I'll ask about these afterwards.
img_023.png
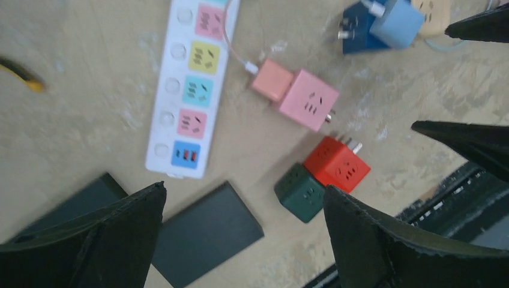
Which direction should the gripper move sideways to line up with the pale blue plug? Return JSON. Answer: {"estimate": "right"}
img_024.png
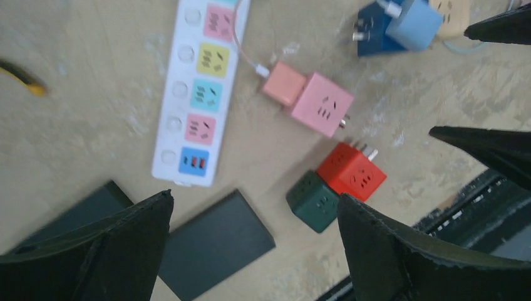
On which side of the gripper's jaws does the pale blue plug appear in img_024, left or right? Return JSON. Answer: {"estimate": "right"}
